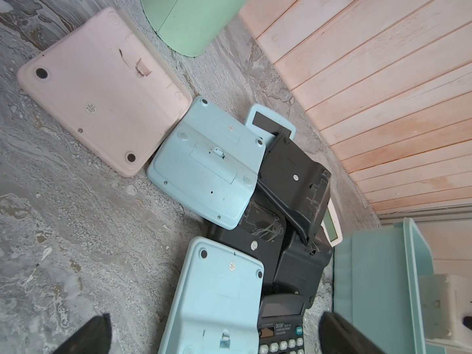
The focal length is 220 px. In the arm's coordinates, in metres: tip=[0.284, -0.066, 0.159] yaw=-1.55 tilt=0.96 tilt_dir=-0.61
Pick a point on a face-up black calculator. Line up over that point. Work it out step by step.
Face-up black calculator: pixel (280, 346)
Where the gripper would land: (112, 287)
Gap right in the image ≈ 0.213 m
Gap up in the image ≈ -0.083 m
Image right, in the arm's axes = (cos(yaw), sin(yaw)) = (cos(-1.55), sin(-1.55)) = (0.021, -1.000)
Image up, in the arm's axes = (-sin(yaw), cos(yaw)) = (1.000, 0.021)
Move = gap right × image right + gap up × image up = 0.213 × (0.021, -1.000) + (-0.083) × (1.000, 0.021) = (-0.079, -0.215) m
Goal = tip + move = (0.284, -0.066) + (-0.079, -0.215) = (0.205, -0.281) m
Distance to move = √((-0.079)² + (-0.215)²) = 0.229 m
Already lined up (within 0.02 m)? 0.229 ≥ 0.02, so no
